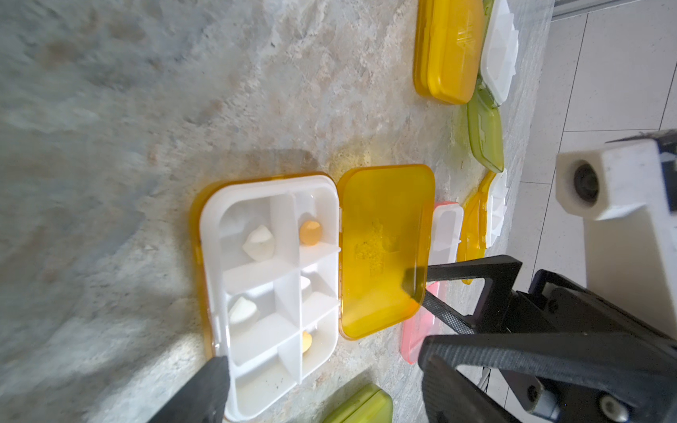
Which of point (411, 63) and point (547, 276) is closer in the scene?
point (411, 63)

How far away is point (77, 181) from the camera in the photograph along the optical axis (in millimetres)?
67

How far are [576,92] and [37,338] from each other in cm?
73.7

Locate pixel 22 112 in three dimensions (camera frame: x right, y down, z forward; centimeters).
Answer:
(-7.4, -2.2, 5.9)

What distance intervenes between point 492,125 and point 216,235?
12.13 inches

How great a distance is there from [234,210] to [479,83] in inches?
10.36

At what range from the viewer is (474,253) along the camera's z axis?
35.0 centimetres

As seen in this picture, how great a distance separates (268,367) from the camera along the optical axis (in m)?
0.123

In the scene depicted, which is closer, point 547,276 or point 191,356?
point 191,356

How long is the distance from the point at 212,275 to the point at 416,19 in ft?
0.619

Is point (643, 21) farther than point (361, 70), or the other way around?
point (643, 21)

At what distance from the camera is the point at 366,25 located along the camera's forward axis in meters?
0.142

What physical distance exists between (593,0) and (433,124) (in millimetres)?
534

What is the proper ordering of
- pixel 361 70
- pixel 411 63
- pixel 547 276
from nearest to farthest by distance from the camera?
pixel 361 70 < pixel 411 63 < pixel 547 276

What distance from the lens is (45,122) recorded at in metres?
0.062

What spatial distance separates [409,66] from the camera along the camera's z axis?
179mm

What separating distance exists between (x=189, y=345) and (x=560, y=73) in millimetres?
717

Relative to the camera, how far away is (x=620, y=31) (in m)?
0.483

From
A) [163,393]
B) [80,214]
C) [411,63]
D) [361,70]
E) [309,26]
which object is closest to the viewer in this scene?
[80,214]

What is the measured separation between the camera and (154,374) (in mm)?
87

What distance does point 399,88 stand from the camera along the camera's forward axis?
0.570 feet

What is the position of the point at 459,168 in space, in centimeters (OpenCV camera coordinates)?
(12.2, -4.0, 27.8)

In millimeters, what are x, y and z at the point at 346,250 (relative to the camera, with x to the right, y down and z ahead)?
(4, 21, 150)
